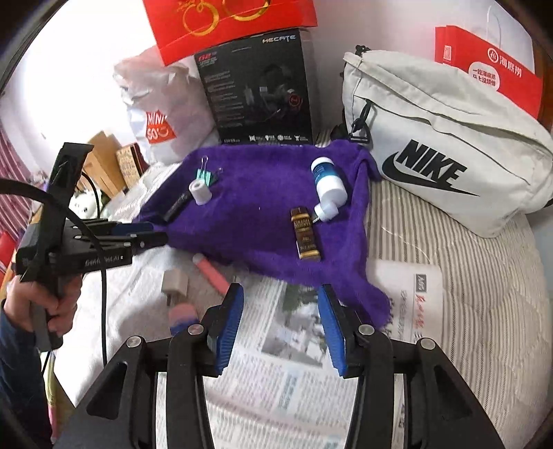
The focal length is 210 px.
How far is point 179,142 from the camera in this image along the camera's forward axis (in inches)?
15.57

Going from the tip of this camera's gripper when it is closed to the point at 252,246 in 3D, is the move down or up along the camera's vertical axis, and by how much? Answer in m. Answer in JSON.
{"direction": "up", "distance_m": 0.022}

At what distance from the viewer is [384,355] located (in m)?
0.060

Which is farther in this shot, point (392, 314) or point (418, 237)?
point (418, 237)

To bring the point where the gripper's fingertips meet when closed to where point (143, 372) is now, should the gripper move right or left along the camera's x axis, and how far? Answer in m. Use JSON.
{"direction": "left", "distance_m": 0.051}

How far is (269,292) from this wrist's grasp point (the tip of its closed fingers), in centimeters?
9.7

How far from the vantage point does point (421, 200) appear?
0.264 metres

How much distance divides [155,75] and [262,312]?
1.461ft

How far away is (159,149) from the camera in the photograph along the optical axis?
0.402m

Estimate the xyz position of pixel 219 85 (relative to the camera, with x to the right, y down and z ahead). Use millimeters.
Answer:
(-119, -290, 326)

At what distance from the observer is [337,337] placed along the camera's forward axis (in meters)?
0.077

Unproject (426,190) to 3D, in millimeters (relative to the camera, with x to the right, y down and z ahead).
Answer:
(198, -61, 236)

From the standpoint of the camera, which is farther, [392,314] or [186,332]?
[392,314]

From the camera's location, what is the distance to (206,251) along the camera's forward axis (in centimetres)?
24.5

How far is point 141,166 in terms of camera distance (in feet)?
2.329

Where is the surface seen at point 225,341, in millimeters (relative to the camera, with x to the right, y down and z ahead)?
(-22, 43, 77)

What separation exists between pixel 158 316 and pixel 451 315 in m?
0.340

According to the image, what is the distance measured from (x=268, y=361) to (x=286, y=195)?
8.59 inches

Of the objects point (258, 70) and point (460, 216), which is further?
point (258, 70)

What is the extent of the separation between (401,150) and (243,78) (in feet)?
0.966

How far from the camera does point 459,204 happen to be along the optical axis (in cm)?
20.4

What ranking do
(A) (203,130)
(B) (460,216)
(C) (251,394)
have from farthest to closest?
(A) (203,130), (B) (460,216), (C) (251,394)

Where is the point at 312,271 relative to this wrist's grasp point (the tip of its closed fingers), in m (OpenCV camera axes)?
(0.028, -0.003, 0.062)

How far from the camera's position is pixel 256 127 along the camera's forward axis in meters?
0.392

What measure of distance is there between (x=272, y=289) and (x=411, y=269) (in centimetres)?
15.5

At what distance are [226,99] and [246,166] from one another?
155mm

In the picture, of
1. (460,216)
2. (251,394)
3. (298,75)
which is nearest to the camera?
(251,394)
